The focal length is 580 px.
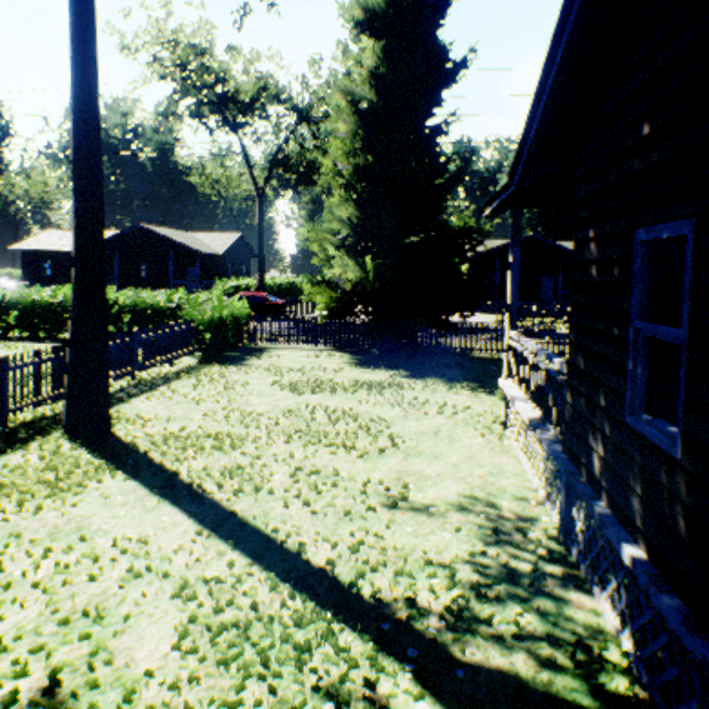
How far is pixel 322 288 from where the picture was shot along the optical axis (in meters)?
21.4

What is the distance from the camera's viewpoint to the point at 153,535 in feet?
22.7

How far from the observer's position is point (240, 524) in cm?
719

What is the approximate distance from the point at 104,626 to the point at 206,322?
1534 cm

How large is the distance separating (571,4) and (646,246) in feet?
7.20

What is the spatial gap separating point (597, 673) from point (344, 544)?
9.37 ft

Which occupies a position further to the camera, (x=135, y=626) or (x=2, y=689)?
(x=135, y=626)

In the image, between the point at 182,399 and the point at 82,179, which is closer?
the point at 82,179

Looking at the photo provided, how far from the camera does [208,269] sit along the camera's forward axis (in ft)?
175

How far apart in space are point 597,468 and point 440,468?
4.08 meters

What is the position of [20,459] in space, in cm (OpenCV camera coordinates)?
(-536, 165, 928)

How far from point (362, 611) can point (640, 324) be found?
345 centimetres

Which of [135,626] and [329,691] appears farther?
[135,626]

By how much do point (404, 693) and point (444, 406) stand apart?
9.79m

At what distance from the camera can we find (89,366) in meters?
10.3

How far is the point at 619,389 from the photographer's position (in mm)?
5234

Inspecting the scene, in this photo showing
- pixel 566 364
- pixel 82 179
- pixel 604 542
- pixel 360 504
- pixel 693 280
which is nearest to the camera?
pixel 693 280

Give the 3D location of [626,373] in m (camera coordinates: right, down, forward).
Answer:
(2.28, 0.14, 5.05)

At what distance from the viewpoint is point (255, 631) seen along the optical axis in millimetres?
5251

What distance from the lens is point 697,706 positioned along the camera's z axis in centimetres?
400

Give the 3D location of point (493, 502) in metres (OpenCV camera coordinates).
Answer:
(1.91, 2.02, 8.38)

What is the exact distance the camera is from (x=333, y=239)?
21754 mm

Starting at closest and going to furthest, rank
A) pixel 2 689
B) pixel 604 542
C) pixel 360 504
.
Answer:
pixel 2 689
pixel 604 542
pixel 360 504
